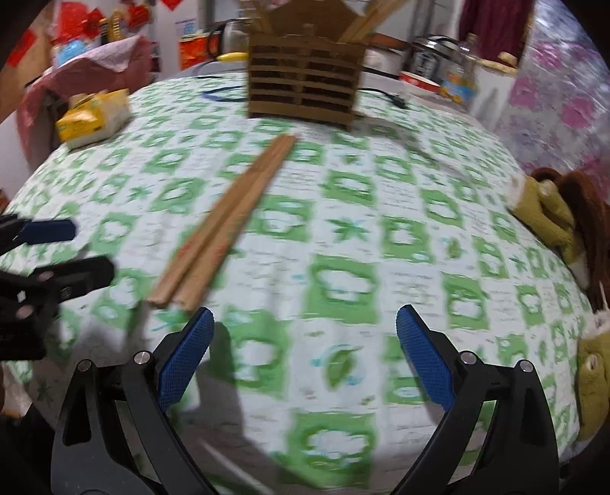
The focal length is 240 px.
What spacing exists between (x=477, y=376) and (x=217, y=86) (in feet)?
1.752

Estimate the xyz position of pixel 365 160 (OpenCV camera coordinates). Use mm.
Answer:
(62, -86, 227)

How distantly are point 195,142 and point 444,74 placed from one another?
86.9 cm

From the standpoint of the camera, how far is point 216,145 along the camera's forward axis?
22.2 centimetres

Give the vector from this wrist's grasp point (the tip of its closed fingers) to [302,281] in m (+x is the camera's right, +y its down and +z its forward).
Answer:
(-0.003, -0.014, 0.009)

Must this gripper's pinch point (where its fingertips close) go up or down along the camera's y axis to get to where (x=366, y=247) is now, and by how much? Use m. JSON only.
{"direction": "up", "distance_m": 0.034}

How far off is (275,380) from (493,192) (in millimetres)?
330

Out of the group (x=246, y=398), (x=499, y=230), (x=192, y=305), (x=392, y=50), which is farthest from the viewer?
(x=392, y=50)

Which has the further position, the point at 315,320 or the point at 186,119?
the point at 186,119

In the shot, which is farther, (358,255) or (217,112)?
(217,112)

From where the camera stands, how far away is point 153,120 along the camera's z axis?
266mm

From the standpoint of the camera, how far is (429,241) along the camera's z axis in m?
0.167

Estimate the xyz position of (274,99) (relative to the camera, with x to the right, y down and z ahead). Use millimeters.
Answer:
(-40, -183, 255)

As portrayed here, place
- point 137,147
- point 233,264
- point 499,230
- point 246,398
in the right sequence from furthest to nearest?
point 137,147, point 499,230, point 233,264, point 246,398

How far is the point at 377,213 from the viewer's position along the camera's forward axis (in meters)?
0.180

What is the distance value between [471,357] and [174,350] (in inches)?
4.37

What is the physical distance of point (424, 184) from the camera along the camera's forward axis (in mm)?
214

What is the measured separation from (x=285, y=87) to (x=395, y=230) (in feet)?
0.716

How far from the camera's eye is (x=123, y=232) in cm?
14.4

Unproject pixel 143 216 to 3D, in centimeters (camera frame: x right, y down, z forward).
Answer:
(-13.1, -2.2, 15.6)

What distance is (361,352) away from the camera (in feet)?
0.374

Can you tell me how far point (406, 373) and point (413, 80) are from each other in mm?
709

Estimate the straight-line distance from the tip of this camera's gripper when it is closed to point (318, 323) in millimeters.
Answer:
11

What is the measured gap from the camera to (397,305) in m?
0.132

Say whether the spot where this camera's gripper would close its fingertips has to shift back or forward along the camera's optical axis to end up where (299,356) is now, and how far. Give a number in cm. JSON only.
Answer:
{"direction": "back", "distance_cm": 1.9}

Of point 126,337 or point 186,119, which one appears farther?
point 186,119

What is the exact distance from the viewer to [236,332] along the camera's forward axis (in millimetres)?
115
